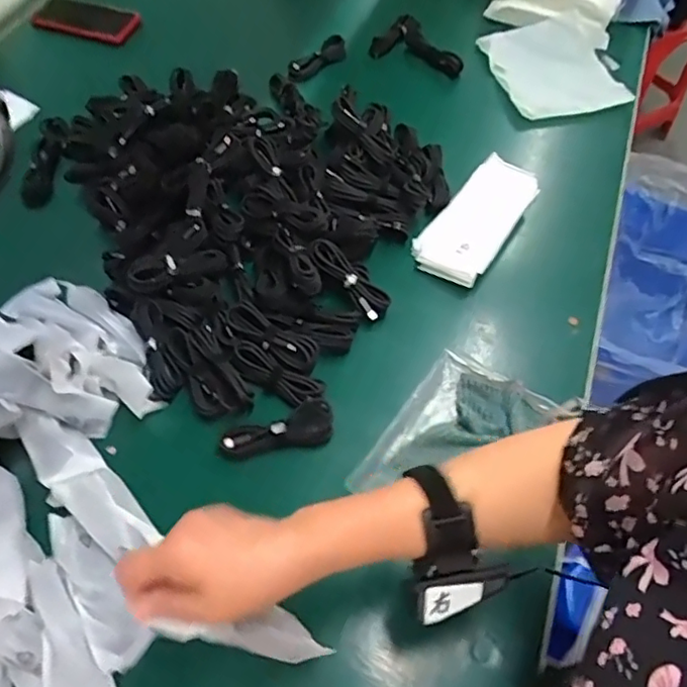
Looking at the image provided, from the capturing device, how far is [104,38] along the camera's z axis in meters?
0.924

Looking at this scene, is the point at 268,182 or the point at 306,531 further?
the point at 268,182

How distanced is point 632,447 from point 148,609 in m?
0.305

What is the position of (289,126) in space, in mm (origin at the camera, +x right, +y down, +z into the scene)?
(-69, -278, 749)

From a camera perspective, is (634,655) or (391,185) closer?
(634,655)

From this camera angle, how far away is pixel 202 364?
0.616m

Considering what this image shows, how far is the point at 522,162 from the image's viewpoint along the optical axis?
0.859 m

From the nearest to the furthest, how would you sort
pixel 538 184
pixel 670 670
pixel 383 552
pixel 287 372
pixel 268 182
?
pixel 670 670 < pixel 383 552 < pixel 287 372 < pixel 268 182 < pixel 538 184

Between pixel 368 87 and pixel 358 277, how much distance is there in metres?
0.487

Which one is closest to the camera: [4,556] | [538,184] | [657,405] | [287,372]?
[657,405]

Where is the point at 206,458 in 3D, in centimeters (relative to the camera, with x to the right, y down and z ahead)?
(-13.7, 11.5, 58.3)

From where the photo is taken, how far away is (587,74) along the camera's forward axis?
92.8cm

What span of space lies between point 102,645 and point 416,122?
2.825ft

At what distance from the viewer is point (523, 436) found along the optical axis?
40.7 centimetres

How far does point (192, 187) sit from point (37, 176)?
219mm

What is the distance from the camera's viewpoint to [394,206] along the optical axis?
0.730 metres

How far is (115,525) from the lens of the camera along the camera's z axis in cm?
51.7

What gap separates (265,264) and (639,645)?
535mm

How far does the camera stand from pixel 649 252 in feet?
5.088

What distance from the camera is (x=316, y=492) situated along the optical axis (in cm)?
56.8

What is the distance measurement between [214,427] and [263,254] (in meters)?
0.216

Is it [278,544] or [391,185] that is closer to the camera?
[278,544]

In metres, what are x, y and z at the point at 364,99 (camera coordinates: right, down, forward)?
(0.035, -0.417, 0.998)
